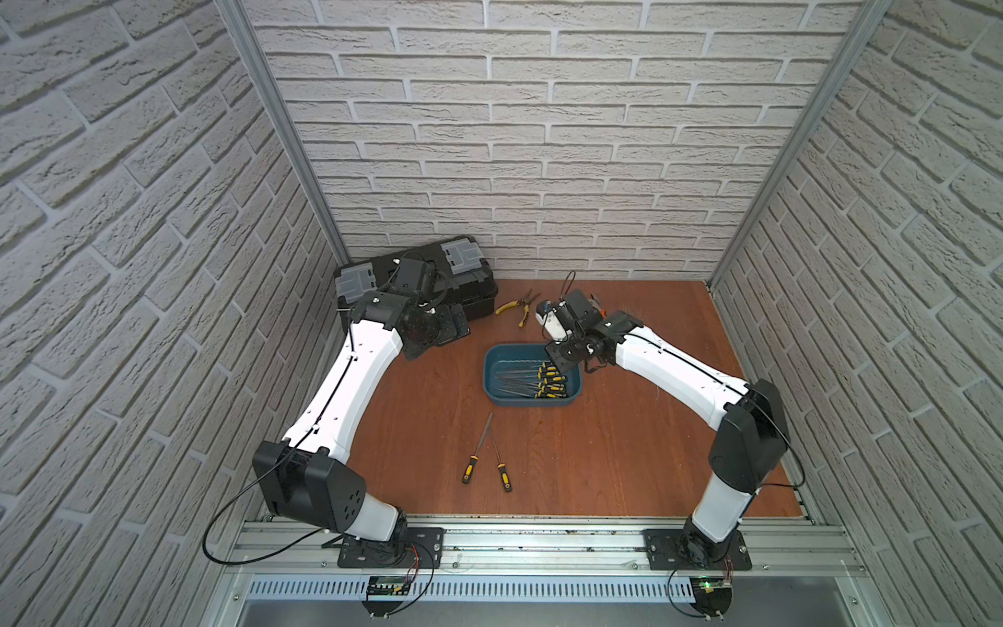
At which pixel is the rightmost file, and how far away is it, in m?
(546, 383), 0.981 m
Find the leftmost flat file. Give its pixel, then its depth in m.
(468, 473), 0.838 m
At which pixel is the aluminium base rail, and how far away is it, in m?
(502, 561), 0.744 m
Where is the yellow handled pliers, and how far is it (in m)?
(526, 300), 1.169 m
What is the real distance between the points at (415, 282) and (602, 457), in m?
0.595
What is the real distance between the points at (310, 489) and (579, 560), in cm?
57.3
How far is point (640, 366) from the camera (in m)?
0.572
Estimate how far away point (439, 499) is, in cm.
82.0
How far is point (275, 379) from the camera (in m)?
0.869
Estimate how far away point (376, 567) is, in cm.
72.9
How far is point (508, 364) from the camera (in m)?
1.027
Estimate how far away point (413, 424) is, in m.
0.928
